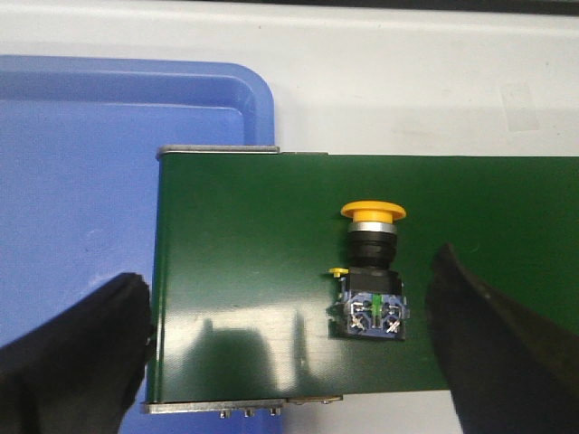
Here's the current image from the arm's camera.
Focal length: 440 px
How far into the scene is point <547, 134>, counting from the camera (cm)? Format: JSON
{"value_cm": 39.7}
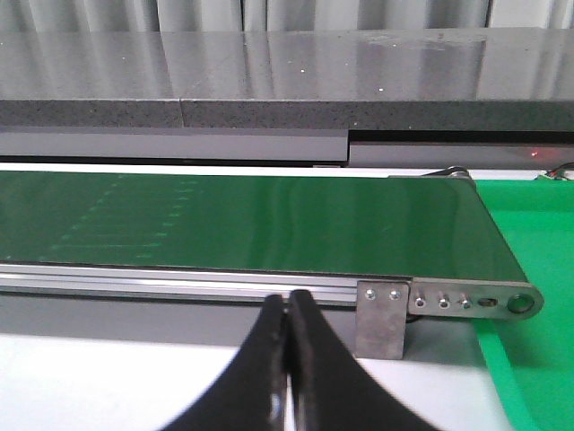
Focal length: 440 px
How far into the scene is point <66, 198>, counting from the camera (cm)? Format: JSON
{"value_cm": 40.0}
